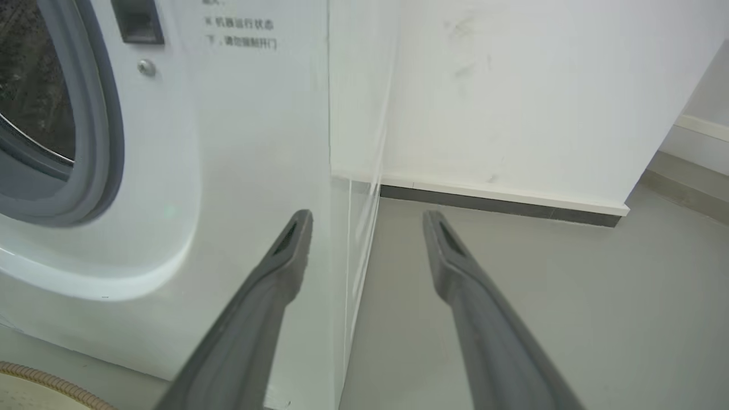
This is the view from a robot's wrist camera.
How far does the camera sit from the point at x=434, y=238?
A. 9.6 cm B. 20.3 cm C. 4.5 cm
A
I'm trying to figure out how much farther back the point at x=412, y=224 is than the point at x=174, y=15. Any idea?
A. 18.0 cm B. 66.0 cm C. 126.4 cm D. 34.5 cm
B
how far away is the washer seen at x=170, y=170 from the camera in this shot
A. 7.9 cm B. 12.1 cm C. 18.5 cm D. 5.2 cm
C
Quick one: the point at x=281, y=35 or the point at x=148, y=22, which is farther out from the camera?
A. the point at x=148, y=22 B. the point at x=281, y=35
A
